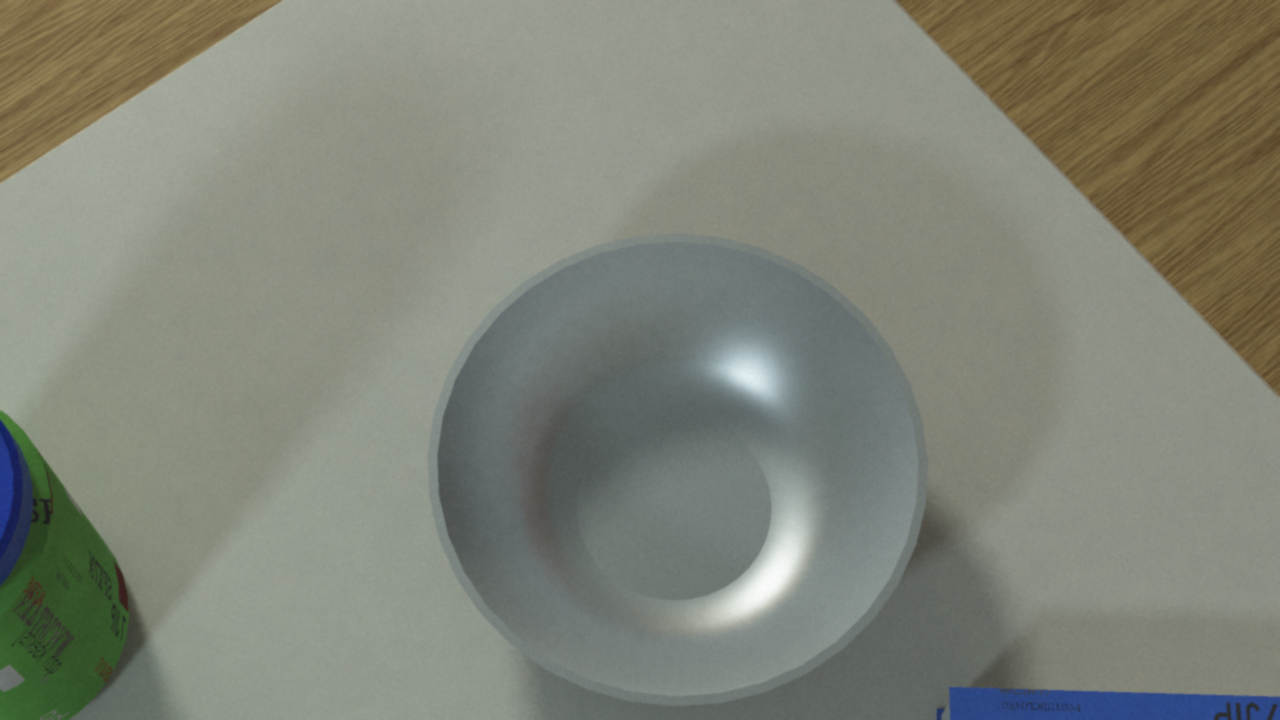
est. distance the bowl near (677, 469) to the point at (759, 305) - 6.1 cm
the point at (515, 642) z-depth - 64.6 cm
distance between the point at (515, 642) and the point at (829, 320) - 14.7 cm
